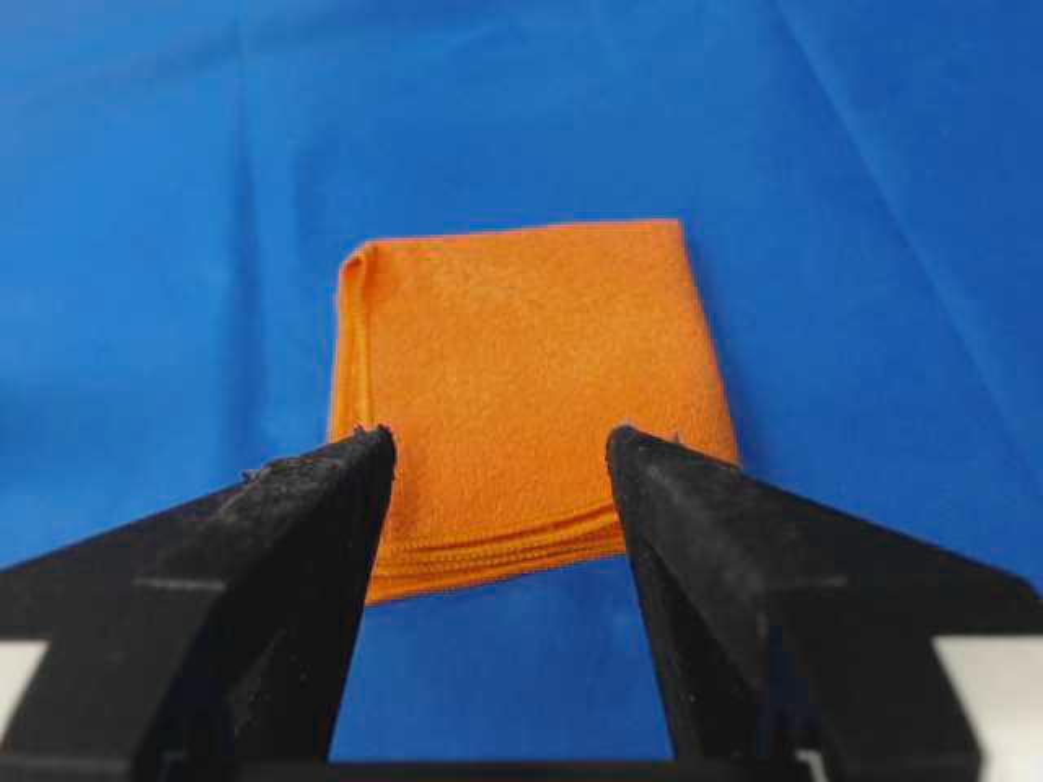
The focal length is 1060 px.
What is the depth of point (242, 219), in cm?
48.2
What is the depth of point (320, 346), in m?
0.434
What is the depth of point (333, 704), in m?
0.124
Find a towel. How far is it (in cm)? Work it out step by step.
Position in the image: (501, 351)
Edge pixels: (329, 434), (712, 348)
Size in the image = sqrt((712 - 329)^2 + (434 - 348)^2) = 393 px
Actual size: about 15.0 cm
Distance = focal length * actual size / size in the image = 1060 * 15.0 / 393 = 40.5 cm
